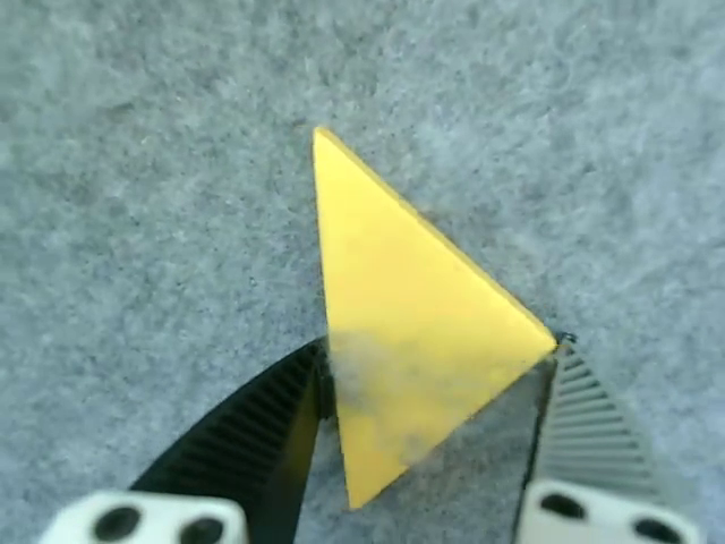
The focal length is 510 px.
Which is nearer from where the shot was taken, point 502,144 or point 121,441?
point 502,144

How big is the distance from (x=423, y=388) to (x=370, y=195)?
0.042 m

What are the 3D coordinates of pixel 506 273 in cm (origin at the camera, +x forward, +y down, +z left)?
(10.3, 0.0, -2.9)

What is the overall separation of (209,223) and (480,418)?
0.075 m

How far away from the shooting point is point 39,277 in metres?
0.101

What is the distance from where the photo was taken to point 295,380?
0.104 metres

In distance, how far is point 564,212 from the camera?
0.320ft

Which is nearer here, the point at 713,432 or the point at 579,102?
the point at 579,102

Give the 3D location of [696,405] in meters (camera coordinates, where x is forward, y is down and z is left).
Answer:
(0.119, 0.031, -0.077)

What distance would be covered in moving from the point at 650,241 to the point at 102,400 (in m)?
0.120

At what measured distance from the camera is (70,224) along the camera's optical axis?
0.096m

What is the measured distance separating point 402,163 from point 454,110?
1.3cm

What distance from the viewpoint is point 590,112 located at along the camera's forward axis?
90 millimetres

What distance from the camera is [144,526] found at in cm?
7.1

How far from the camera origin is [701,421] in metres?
0.121

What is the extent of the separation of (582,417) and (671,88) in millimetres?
60

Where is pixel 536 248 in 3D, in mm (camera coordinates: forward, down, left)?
(101, -5, -34)

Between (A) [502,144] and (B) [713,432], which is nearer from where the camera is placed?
(A) [502,144]

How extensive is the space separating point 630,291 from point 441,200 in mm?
45

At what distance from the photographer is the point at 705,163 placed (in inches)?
3.73

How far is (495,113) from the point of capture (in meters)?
0.090
